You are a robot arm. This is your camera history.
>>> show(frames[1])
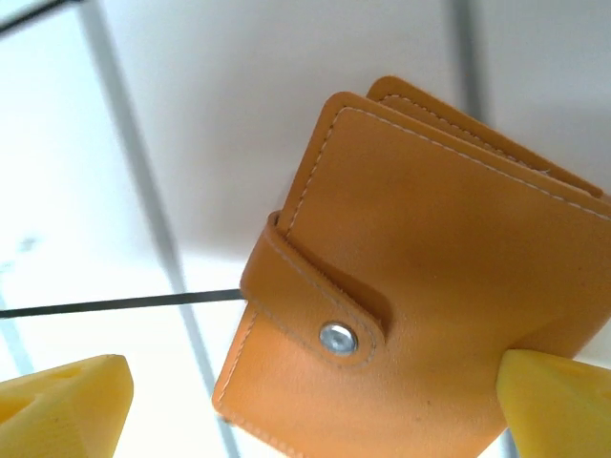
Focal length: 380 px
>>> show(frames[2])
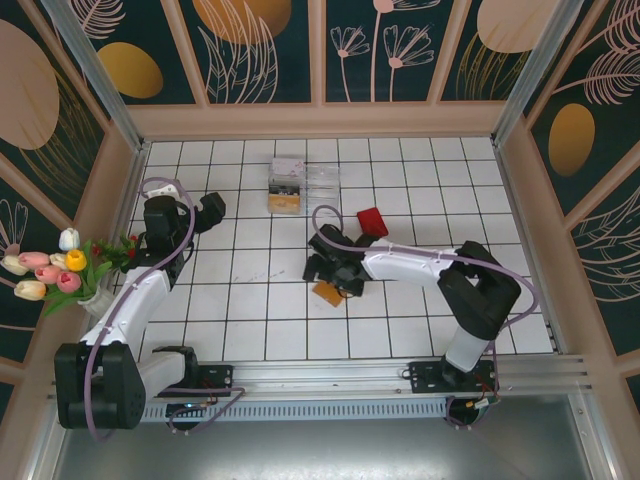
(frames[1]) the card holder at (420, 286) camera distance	0.085 meters
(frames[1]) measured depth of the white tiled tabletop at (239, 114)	0.107 meters
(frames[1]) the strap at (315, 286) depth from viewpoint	0.087 meters
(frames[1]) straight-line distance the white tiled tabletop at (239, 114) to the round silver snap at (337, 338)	0.066 meters
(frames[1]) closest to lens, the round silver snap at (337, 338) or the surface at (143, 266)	the round silver snap at (337, 338)
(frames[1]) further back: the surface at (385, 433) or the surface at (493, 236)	the surface at (385, 433)
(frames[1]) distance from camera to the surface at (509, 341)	0.086 meters
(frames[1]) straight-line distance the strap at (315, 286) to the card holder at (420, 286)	0.024 meters
